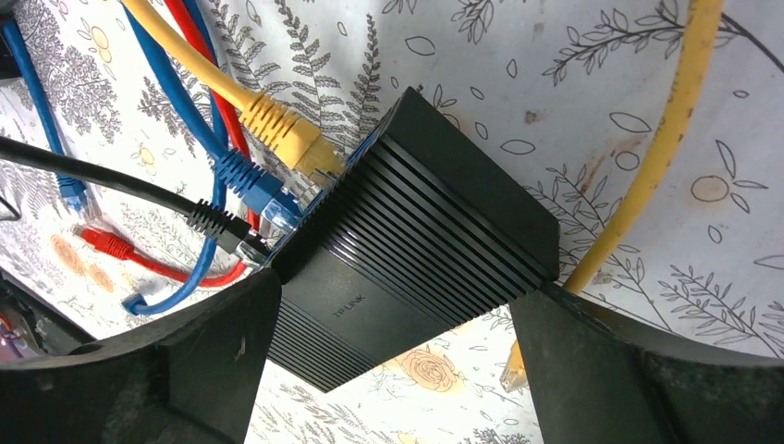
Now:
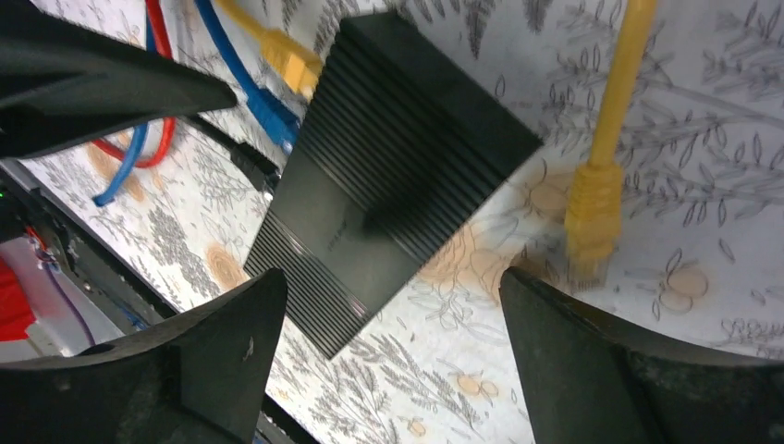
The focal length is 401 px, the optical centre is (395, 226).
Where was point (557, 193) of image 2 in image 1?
hidden
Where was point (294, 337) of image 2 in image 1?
[263, 404]
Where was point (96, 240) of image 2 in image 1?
[64, 319]
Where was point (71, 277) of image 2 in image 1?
[39, 352]
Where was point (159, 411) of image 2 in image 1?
on the gripper
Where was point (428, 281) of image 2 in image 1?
hidden
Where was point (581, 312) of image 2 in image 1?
on the gripper
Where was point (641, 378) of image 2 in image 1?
on the gripper
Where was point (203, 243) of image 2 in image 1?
hidden
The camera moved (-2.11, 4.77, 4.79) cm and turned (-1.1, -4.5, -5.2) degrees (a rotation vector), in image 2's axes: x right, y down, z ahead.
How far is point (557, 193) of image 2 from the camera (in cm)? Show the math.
In image 1: hidden, so can't triangulate
Depth ≈ 12.8 cm
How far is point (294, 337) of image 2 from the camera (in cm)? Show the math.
In image 1: (263, 404)
Lens distortion: small
With the camera's turn undone = (263, 404) rotated by (1.1, 4.5, 5.2) degrees = (283, 380)
Disparity in y = 380 - 337 = 43 px
Pixels from centre = 380 - 226 = 154 px
Depth = (focal length * move down - pixels from centre * move ahead) / disparity = (401 * 4.77 - 154 * 4.79) / 43 = (1912.77 - 737.66) / 43 = 1175.11 / 43 = 27.3 cm
